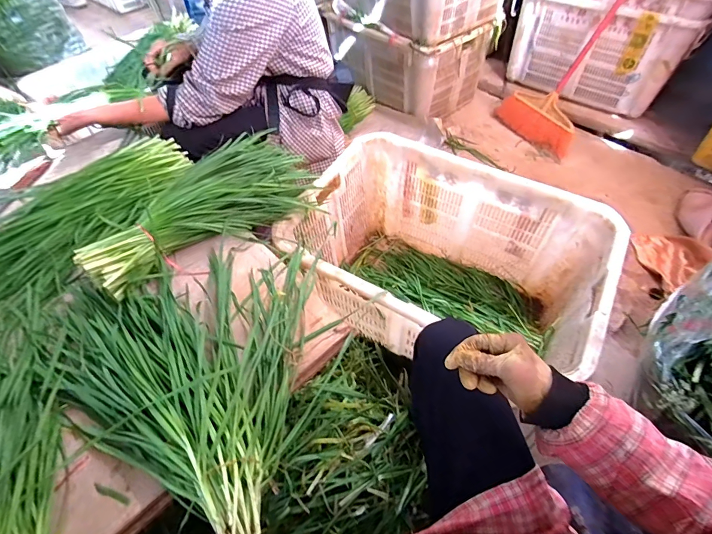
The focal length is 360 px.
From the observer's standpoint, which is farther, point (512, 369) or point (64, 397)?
point (64, 397)

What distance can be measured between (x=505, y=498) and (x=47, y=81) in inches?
71.15

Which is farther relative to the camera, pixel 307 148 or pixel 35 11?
pixel 35 11

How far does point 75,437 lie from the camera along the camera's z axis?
524 millimetres

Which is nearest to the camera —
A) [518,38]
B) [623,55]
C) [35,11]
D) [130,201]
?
[130,201]

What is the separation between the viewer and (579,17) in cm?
131.7

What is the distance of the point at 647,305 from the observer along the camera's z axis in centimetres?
100.9

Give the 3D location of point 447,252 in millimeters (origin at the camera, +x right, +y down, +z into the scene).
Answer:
(283, -46, 1133)

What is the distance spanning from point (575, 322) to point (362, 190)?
63.5 cm

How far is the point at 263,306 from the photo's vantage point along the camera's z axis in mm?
632

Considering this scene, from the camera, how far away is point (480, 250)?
3.477 feet

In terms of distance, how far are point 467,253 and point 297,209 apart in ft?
1.792

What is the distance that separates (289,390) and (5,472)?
1.183ft

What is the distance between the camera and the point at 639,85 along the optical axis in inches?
51.76

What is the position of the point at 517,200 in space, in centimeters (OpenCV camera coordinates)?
(39.1, -16.2, 88.4)

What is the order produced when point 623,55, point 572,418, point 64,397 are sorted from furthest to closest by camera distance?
point 623,55 → point 64,397 → point 572,418

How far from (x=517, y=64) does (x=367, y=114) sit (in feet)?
2.201

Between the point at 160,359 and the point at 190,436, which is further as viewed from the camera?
the point at 160,359

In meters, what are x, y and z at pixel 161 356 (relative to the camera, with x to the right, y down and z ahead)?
(-0.291, 0.134, 0.545)

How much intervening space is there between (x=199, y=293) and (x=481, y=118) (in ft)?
4.721

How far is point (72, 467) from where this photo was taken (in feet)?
1.645

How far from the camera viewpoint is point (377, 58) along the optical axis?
4.743 feet

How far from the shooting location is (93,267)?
0.592m
